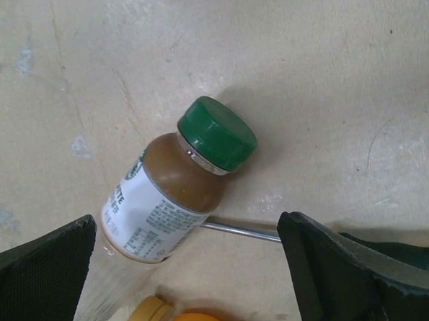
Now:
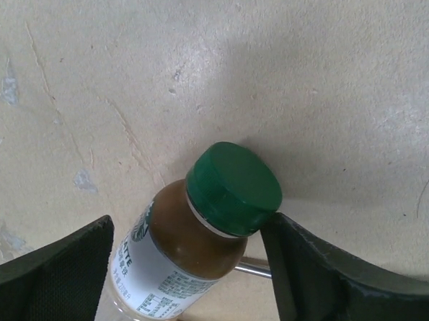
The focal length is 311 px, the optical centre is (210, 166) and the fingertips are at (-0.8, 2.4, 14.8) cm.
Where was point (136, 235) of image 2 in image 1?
[130, 174]
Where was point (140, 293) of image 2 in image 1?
[129, 228]
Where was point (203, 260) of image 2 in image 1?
[190, 189]
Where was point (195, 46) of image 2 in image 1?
[190, 23]
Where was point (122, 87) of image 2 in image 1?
[127, 58]
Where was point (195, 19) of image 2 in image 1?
[192, 1]
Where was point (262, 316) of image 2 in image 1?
[236, 283]
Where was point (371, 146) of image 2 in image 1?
[329, 108]
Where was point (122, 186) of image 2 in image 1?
[116, 150]
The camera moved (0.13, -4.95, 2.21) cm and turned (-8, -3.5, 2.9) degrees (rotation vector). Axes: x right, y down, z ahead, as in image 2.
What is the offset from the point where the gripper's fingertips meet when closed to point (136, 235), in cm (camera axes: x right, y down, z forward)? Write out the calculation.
Same point in image 1: (130, 174)
Lens distortion: small
With the camera's turn undone = (130, 174) rotated by (8, 3.5, -2.9) degrees = (149, 134)
Parallax in y = 134 - 235 = -101 px
Pixels from centre = 134 - 166 = -32 px
Depth = (focal length * move down - pixels from centre * move ahead) / parallax = (311 * (-4.95) - (-32) * 2.21) / (-101) = (-1539.45 - (-70.72)) / (-101) = -1468.73 / (-101) = 14.5 cm
Right of the camera = (x - centre x) * depth / focal length = (136 - 210) * 14.5 / 311 = -3.5 cm
Down from the camera = (y - centre y) * depth / focal length = (235 - 166) * 14.5 / 311 = 3.2 cm
From the fingertips = (right, down, depth) - fingertips = (-3.5, 3.2, 14.5) - (-0.8, 2.4, 14.8) = (-2.7, 0.8, -0.3) cm
Between the fingers? maybe
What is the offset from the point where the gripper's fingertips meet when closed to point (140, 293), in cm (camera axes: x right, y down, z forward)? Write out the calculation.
Same point in image 1: (129, 228)
Lens distortion: small
With the camera's turn undone = (129, 228) rotated by (8, 3.5, -2.9) degrees = (152, 187)
Parallax in y = 187 - 293 = -106 px
Pixels from centre = 187 - 166 = 21 px
Depth = (focal length * move down - pixels from centre * move ahead) / parallax = (311 * (-4.95) - 21 * 2.21) / (-106) = (-1539.45 - 46.41) / (-106) = -1585.86 / (-106) = 15.0 cm
Right of the camera = (x - centre x) * depth / focal length = (140 - 210) * 15.0 / 311 = -3.4 cm
Down from the camera = (y - centre y) * depth / focal length = (293 - 166) * 15.0 / 311 = 6.1 cm
From the fingertips = (right, down, depth) - fingertips = (-3.4, 6.1, 15.0) - (-0.8, 2.4, 14.8) = (-2.6, 3.7, 0.2) cm
Between the fingers? no
